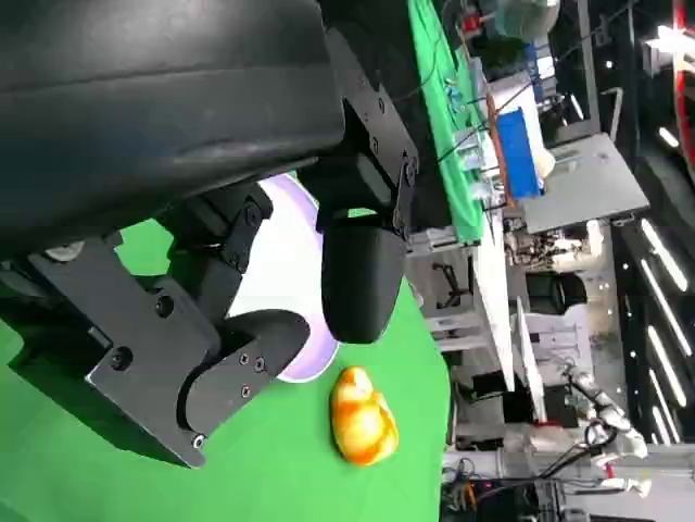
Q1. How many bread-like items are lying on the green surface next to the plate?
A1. There is one bread-like item beside the plate.

Q2. I'm wondering how far point column 326, row 375 is from the plate located at column 289, row 272. In centimeters, please. Number only.
A2. 12

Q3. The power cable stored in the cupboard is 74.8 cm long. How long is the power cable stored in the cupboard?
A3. 74.8 cm

Q4. Range to the plate located at column 289, row 272? In centimeters, please. Number only.
A4. 42

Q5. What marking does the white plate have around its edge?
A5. A light purple rim.

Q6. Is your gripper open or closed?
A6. It is open.

Q7. depth check: point column 479, row 507 vs the spot located at column 365, row 418, which is farther
A7. point column 479, row 507

